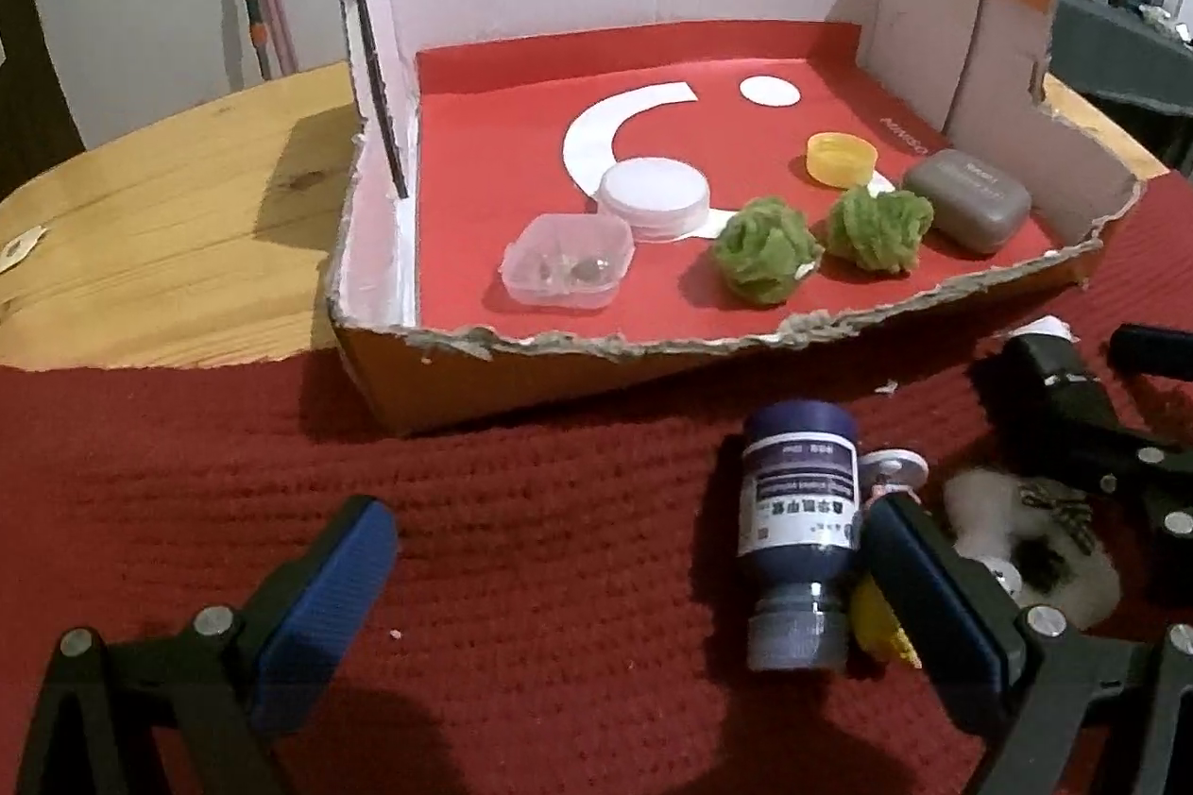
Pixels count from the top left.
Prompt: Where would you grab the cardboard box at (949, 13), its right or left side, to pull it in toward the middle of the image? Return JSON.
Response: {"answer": "left"}

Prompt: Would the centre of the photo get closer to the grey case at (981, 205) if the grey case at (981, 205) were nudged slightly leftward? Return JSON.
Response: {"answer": "yes"}

